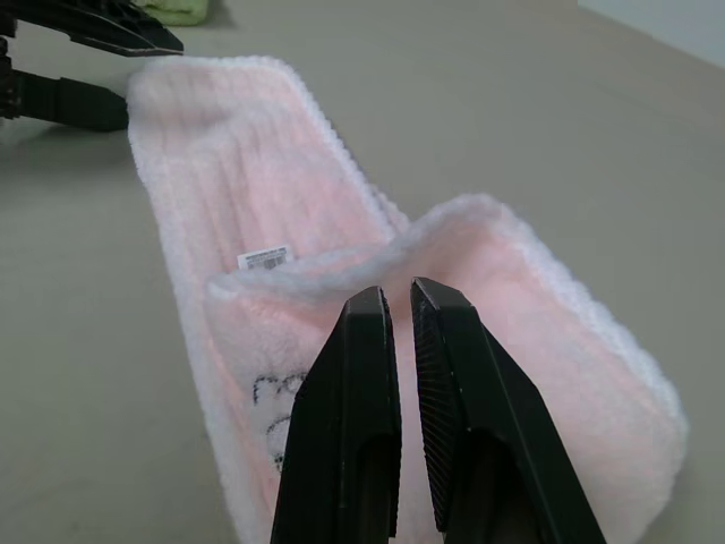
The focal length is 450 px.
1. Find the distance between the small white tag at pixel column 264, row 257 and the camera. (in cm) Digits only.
19.5
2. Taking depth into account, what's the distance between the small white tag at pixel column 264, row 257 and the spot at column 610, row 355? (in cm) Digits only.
13.6
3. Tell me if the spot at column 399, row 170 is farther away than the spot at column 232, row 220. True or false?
True
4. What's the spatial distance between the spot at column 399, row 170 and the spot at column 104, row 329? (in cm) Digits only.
17.8
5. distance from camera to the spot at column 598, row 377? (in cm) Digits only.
13.6
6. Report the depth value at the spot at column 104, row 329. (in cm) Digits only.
17.4
